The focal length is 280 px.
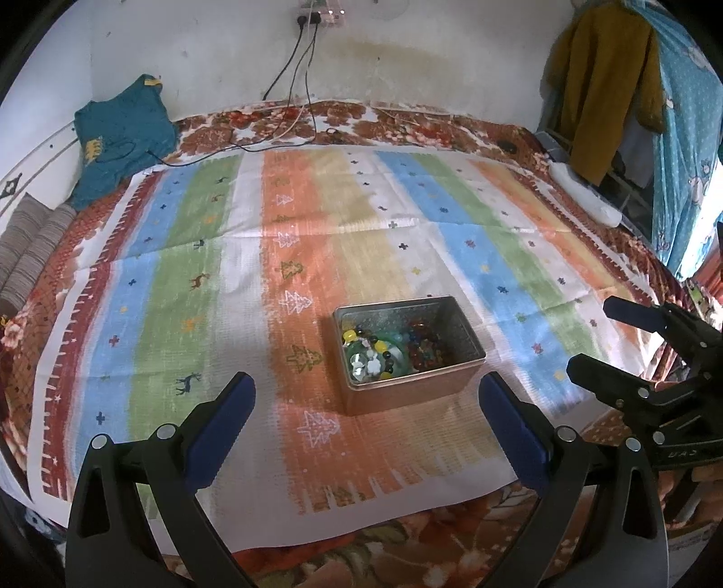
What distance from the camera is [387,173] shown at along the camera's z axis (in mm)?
652

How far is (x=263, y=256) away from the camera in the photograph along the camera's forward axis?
40.2 centimetres

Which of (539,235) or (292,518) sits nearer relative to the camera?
(292,518)

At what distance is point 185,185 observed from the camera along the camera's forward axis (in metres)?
0.522

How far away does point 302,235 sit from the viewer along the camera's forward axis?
44.9 cm

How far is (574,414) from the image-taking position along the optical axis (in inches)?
10.65

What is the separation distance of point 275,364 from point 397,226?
331mm

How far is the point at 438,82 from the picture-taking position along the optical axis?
2.948ft

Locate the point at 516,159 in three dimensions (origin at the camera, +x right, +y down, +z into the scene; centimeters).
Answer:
(63.8, -59.1, 95.1)

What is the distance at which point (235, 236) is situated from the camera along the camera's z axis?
1.379ft

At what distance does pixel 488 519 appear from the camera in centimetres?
16.0

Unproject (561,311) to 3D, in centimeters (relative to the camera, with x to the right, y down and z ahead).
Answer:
(35.7, 2.4, 41.9)

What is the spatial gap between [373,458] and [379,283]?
24.4 cm

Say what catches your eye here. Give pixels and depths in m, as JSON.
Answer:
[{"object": "metal box", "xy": [409, 362], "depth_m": 0.310}, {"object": "striped cloth", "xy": [203, 281], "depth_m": 0.353}]

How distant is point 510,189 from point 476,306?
0.588m

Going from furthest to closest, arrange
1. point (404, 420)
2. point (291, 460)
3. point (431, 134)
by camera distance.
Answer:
1. point (431, 134)
2. point (404, 420)
3. point (291, 460)

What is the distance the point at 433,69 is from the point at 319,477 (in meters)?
1.331

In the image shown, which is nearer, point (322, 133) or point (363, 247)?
point (363, 247)
